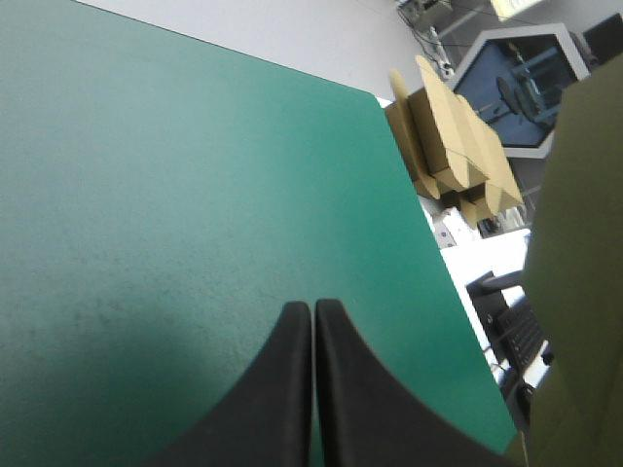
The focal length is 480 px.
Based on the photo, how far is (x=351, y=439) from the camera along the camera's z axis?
64mm

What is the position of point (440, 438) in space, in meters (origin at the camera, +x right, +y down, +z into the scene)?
(0.017, 0.030, 0.063)

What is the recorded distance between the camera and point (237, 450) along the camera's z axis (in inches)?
2.40

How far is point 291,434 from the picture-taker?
0.066 m

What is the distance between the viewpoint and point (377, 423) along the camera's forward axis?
0.068 meters

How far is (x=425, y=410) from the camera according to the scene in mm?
72

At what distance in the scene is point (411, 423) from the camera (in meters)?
0.068

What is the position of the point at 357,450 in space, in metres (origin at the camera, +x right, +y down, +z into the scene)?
(0.006, 0.030, 0.061)

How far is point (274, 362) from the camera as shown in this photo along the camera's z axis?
8.7 centimetres

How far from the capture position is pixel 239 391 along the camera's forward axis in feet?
0.256

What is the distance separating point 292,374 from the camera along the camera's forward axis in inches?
3.27

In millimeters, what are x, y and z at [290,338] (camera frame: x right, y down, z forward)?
(-3, 26, 96)
